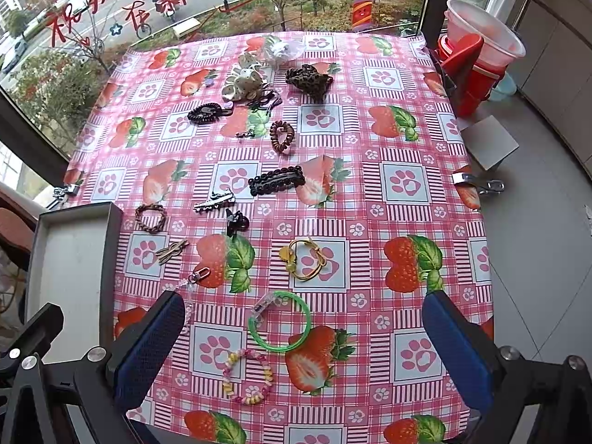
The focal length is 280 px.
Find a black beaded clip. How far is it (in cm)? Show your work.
Pixel: (276, 180)
Endpoints: (249, 188), (303, 173)
Apparent size = sqrt((303 - 249)**2 + (188 - 173)**2) = 56 px
Physical size ~ 8.1 cm
Distance = focal length * physical size / apparent size = 280 * 8.1 / 56 = 40.5 cm
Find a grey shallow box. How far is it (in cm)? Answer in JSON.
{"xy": [66, 267], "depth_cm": 35.8}
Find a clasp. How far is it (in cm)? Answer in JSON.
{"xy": [204, 273], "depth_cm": 35.8}
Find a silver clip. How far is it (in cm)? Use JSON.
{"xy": [214, 200], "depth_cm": 39.7}
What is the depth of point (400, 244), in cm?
36.4
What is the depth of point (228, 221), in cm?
37.1
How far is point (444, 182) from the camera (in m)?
0.40
